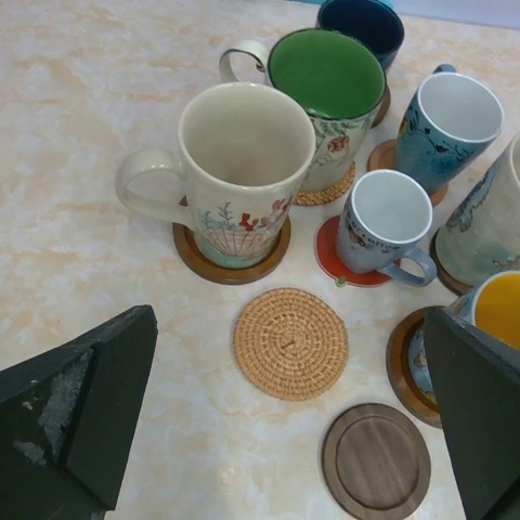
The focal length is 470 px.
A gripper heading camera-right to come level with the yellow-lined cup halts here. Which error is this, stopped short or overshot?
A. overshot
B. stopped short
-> B.
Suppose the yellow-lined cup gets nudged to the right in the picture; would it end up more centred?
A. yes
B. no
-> B.
